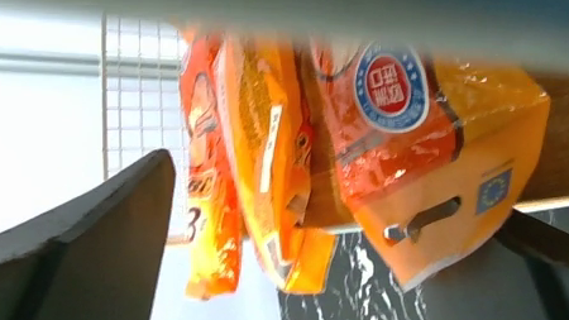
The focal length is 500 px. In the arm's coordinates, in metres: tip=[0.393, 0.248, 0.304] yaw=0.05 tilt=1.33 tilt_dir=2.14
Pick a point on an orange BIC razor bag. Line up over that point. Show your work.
Orange BIC razor bag: at (431, 181)
Where the gripper would land: (357, 165)
Error right in the picture ≈ 0.058 m
Error up in the picture ≈ -0.003 m
Picture right, in the arm's axes = (cos(yaw), sin(yaw)) = (cos(0.05), sin(0.05)) = (0.999, 0.050)
Picture up, in the arm's axes = (-sin(yaw), cos(yaw)) = (-0.050, 0.999)
Move = error right × picture right + error up × picture up = 0.058 × (0.999, 0.050) + (-0.003) × (-0.050, 0.999) = (0.058, 0.000) m
Goal = tip + move = (0.393, 0.248) + (0.058, 0.000) = (0.451, 0.248) m
Length of the move = √(0.058² + 0.000²) = 0.058 m
Lined up already (within 0.02 m)? 0.058 ≥ 0.02, so no
